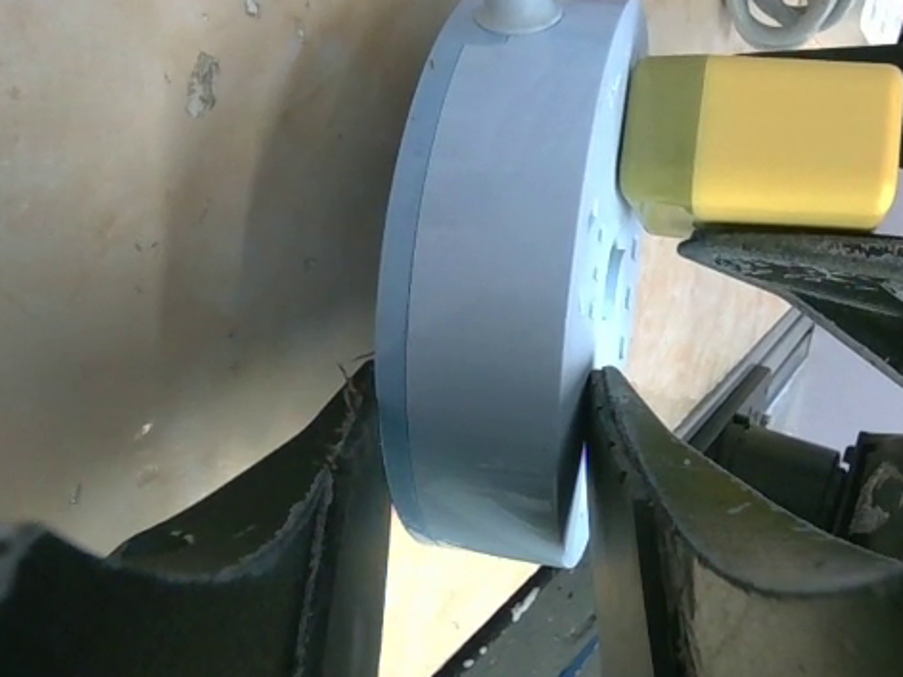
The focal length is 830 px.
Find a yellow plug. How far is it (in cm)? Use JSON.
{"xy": [760, 135], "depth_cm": 13.9}
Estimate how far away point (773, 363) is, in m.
0.599
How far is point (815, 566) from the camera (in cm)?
4.0
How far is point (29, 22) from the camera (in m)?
0.096
